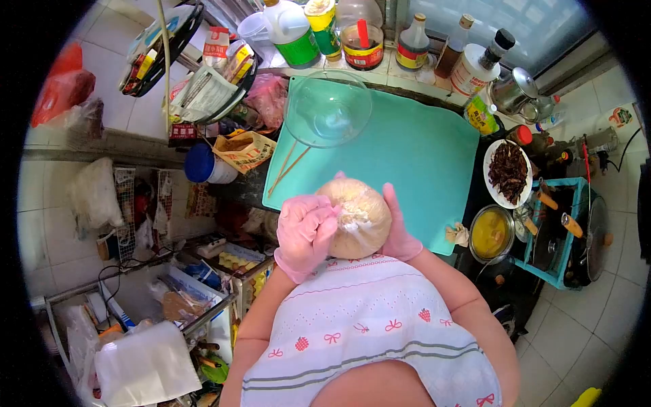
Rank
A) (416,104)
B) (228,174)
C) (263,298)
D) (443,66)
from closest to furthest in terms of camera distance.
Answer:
(263,298), (443,66), (416,104), (228,174)

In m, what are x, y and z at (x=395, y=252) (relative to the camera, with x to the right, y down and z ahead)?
(0.101, 0.071, 0.349)

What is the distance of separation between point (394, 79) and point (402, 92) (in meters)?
0.066

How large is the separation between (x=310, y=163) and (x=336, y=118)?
176 mm

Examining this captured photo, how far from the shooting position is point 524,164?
0.471 metres

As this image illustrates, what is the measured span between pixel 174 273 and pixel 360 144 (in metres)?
0.915

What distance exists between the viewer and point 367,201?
11.66 inches

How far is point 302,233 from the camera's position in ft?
0.895

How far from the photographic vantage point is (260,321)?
31.4 cm

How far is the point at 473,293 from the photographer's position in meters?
0.330

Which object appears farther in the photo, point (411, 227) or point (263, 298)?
point (411, 227)

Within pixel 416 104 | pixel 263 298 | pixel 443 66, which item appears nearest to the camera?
pixel 263 298

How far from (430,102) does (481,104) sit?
190 millimetres

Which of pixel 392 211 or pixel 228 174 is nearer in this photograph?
pixel 392 211

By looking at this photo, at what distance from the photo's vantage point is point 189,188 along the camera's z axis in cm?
90.9

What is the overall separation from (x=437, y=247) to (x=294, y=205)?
0.554 m

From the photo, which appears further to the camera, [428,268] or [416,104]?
[416,104]

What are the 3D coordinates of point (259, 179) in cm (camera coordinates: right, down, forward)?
(-28.5, -11.4, 71.6)

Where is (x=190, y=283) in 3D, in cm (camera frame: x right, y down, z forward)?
(-60.7, 29.7, 66.8)

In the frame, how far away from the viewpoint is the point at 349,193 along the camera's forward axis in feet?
0.995

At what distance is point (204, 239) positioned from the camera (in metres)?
0.844

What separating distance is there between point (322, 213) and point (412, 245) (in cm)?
18.2

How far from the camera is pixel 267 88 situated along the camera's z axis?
58.1 centimetres
